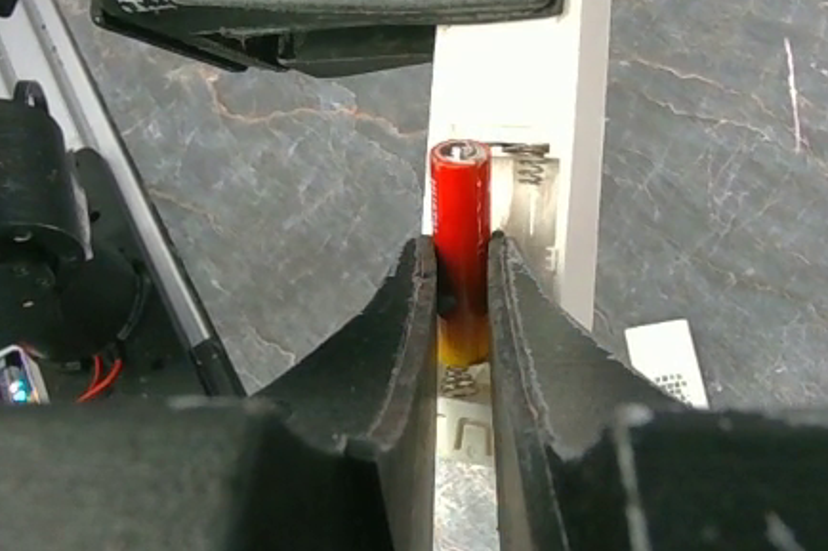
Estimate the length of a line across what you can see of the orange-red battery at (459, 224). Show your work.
Real span ≈ 4.0 cm
Endpoints: (459, 140), (459, 367)
Span in the image = 367 - 140 = 227 px
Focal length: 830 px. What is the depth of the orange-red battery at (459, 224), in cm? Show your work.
Distance from the camera = focal length × real span / span in the image = 830 × 4.0 / 227 = 14.6 cm
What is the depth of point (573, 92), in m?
0.15
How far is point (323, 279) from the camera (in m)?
0.42
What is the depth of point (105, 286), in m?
0.39
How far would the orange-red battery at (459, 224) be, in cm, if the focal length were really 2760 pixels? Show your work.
Distance from the camera = focal length × real span / span in the image = 2760 × 4.0 / 227 = 48.6 cm
